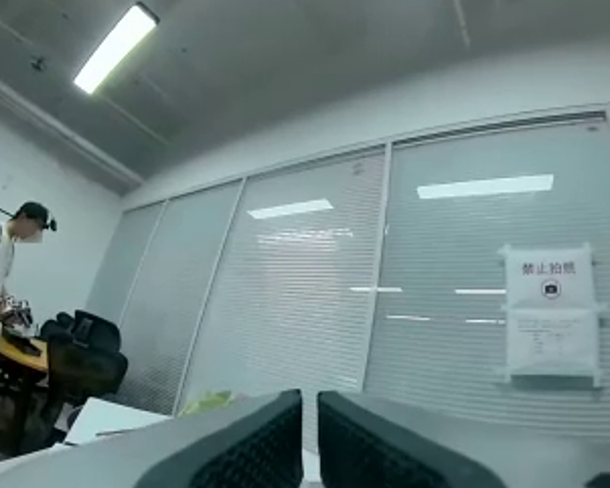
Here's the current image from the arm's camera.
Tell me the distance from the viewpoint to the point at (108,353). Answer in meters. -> Approximately 1.550 m
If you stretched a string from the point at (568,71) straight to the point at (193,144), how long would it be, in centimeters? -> Approximately 332.5 cm
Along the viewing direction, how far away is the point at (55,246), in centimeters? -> Approximately 311.7 cm
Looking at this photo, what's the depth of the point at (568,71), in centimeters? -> Approximately 121.4 cm
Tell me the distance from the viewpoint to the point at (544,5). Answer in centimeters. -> Approximately 144.4 cm
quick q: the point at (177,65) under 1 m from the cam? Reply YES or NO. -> NO
